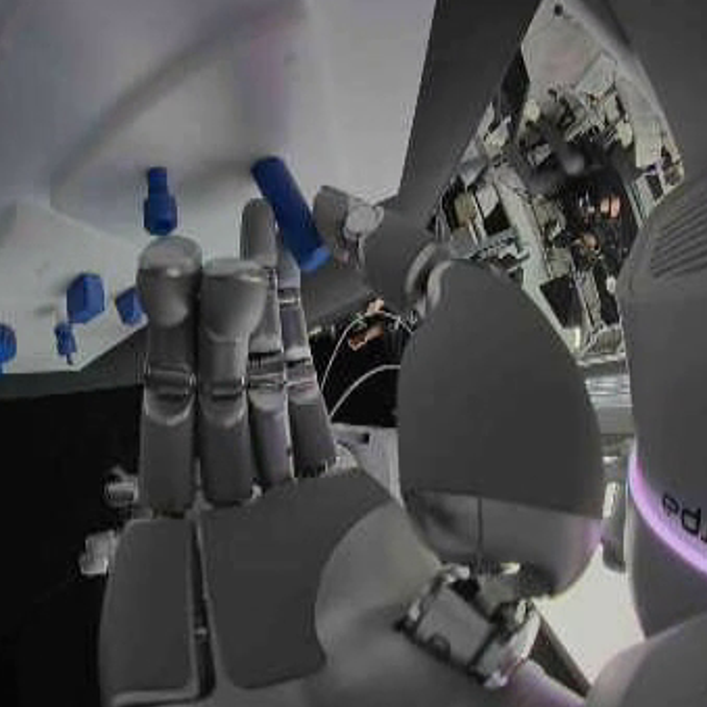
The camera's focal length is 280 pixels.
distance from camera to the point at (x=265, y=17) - 0.056 m
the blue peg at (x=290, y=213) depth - 0.108 m
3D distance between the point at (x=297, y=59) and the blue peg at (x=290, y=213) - 0.049 m
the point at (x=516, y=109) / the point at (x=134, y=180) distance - 1.601 m
